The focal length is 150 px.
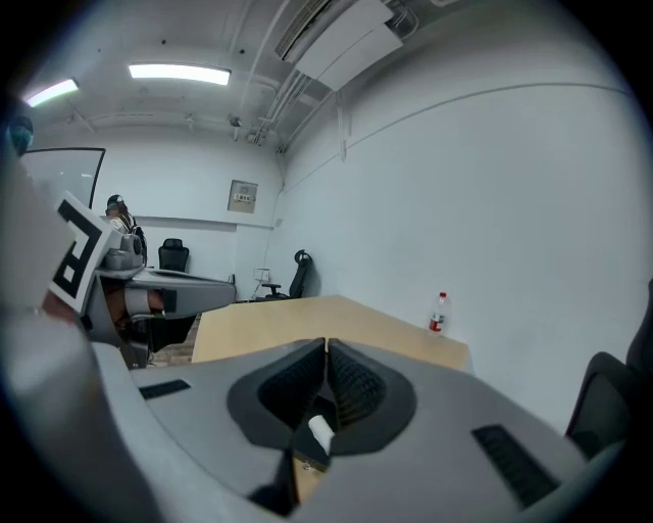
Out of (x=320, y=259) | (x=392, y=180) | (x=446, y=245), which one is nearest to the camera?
(x=446, y=245)

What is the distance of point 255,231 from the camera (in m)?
2.648

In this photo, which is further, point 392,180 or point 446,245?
point 392,180

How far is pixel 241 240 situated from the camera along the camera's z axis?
8.309 ft

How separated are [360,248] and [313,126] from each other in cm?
218.9

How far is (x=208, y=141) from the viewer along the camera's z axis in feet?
6.163

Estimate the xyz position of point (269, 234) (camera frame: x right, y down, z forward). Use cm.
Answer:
(-110.8, -52.2, 279.4)

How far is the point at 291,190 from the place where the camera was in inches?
92.66

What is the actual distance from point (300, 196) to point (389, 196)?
1462 millimetres

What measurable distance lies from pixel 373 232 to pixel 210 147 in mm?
3109

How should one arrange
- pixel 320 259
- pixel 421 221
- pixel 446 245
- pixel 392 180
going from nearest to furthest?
1. pixel 446 245
2. pixel 421 221
3. pixel 392 180
4. pixel 320 259

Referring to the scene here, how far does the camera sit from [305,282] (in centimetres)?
184.9

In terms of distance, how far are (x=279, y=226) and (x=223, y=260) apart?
3.820 feet

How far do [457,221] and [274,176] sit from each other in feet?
9.900

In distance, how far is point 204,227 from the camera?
85.20 inches

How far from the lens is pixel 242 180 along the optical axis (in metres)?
2.356

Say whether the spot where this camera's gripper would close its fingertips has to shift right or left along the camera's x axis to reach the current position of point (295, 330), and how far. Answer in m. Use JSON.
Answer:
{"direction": "left", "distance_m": 0.146}

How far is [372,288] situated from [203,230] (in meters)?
2.762

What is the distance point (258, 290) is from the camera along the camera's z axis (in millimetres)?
2777

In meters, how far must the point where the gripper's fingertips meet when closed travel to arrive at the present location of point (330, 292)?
1.386

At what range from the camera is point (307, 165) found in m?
1.952

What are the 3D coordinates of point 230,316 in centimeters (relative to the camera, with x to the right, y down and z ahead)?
(-51.2, 28.3, 69.9)

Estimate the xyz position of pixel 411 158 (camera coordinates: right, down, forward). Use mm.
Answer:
(544, -672, 820)

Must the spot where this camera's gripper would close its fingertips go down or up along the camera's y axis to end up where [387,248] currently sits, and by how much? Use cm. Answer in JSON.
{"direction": "up", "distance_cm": 14.1}

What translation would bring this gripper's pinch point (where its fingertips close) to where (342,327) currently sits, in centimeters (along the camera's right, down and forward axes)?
(7.9, 28.1, 64.1)

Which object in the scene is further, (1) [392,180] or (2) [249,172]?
(2) [249,172]

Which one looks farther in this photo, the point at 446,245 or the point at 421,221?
the point at 421,221
